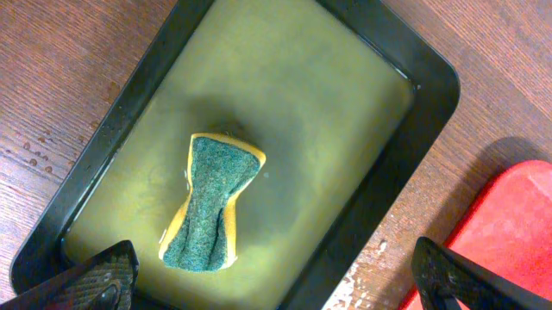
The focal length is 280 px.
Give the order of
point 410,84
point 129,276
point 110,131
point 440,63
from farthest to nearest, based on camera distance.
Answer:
1. point 410,84
2. point 440,63
3. point 110,131
4. point 129,276

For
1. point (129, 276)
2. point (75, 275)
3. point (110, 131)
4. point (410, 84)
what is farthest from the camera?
point (410, 84)

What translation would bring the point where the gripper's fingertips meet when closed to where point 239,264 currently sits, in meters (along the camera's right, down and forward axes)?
(-0.029, 0.055, 0.131)

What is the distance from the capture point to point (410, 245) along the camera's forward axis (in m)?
0.264

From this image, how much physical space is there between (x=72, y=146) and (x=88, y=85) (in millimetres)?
43

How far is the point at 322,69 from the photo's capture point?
21.6cm

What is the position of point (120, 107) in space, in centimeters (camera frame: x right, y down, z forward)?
(-9.1, -2.8, 16.2)

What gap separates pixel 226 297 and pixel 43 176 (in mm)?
161

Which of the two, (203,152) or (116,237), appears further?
(116,237)

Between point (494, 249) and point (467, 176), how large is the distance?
8.9cm

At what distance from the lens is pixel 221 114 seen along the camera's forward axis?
205mm

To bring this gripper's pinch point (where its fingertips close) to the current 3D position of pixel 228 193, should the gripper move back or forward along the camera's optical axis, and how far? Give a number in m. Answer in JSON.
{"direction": "forward", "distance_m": 0.092}

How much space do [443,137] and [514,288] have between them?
221 mm

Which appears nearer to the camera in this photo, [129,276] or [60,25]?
[129,276]

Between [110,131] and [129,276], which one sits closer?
[129,276]

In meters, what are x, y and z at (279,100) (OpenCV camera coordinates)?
(0.002, -0.042, 0.213)

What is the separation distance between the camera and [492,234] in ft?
0.919

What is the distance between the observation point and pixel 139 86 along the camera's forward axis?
17.0cm

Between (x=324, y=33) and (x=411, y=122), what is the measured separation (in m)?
0.099

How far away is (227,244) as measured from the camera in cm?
19.6

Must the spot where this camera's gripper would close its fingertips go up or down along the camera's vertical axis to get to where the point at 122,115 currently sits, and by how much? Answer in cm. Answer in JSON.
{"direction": "up", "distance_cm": 5.8}

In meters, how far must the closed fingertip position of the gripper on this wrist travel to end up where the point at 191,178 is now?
0.105

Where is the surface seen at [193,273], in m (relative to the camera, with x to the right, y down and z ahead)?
(-0.065, 0.093, 0.219)

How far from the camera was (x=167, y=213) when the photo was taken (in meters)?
0.208

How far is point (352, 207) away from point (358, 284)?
8.3 centimetres

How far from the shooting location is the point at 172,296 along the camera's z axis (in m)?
0.218

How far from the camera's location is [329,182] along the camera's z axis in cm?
23.2
